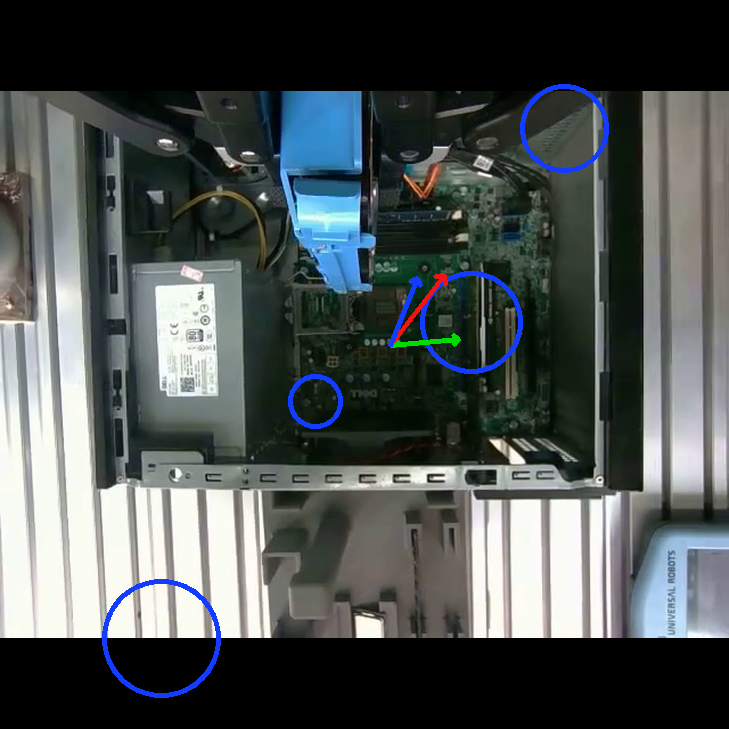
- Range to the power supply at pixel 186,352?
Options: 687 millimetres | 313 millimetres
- 313 millimetres
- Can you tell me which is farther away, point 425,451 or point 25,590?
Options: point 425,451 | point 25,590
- point 25,590
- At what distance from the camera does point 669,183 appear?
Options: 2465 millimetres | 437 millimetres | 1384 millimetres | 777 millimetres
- 437 millimetres
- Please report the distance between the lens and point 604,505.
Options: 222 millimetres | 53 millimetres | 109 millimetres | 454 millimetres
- 454 millimetres
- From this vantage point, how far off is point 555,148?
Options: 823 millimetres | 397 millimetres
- 397 millimetres
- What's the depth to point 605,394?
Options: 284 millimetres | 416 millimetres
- 284 millimetres
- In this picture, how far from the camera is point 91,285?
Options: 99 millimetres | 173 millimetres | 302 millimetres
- 302 millimetres
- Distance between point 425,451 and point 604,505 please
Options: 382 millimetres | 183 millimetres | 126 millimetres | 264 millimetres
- 264 millimetres
